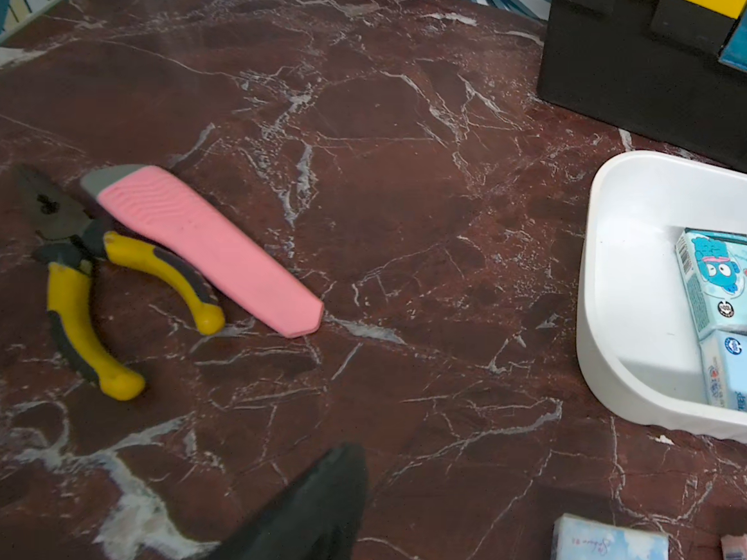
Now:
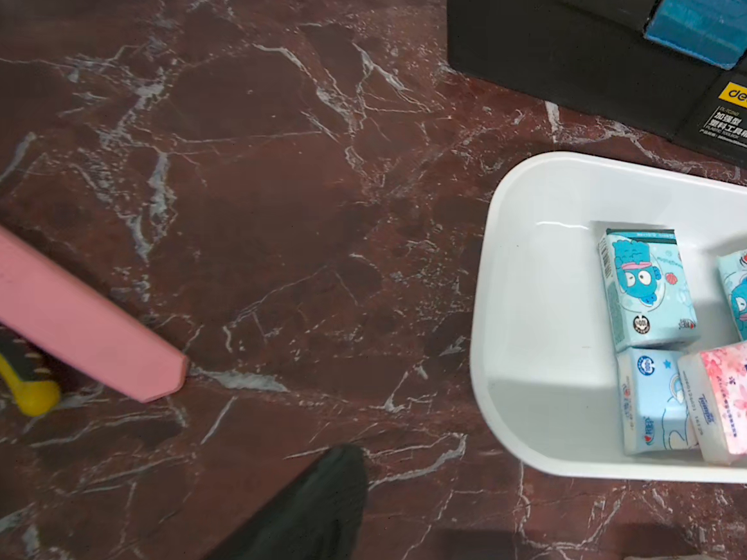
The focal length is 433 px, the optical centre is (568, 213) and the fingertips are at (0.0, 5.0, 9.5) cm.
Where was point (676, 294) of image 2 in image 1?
out of view
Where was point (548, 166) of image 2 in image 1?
[635, 163]
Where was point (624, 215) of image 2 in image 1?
[700, 220]
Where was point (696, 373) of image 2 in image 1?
out of view
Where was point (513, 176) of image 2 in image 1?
[605, 170]
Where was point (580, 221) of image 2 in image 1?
[658, 224]
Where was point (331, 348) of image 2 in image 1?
[442, 311]
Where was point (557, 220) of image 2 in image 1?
[637, 222]
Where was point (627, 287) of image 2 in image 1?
[709, 277]
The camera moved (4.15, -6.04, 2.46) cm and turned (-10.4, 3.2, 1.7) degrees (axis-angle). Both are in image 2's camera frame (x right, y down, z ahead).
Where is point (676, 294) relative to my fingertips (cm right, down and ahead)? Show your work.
Match in image 1: out of view, so can't triangulate
Estimated depth ≈ 28.5 cm
Right of the camera ≈ 7.1 cm
Down from the camera ≈ 5.0 cm
From the fingertips = (right, down, depth) - fingertips = (7.1, 5.0, 28.5) - (0.0, 5.0, 9.5) = (7.1, 0.0, 19.0) cm
Would the fingertips close on that exact spot? no
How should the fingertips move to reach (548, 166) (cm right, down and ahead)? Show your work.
Match in image 1: (635, 163)
Lens distortion: small
With the camera's turn undone = (635, 163) rotated by (10.4, -3.2, -1.7) degrees = (610, 80)
Parallax in y = 80 - 166 = -86 px
Pixels from centre = 80 - 213 = -133 px
Depth = (focal length * move down - pixels from centre * move ahead) / parallax = (433 * (-6.04) - (-133) * 2.46) / (-86) = (-2615.32 - (-327.18)) / (-86) = -2288.14 / (-86) = 26.6 cm
Right of the camera ≈ -1.3 cm
Down from the camera ≈ -2.7 cm
From the fingertips = (right, down, depth) - fingertips = (-1.3, -2.7, 26.6) - (0.0, 5.0, 9.5) = (-1.3, -7.7, 17.1) cm
Would the fingertips close on that exact spot? no
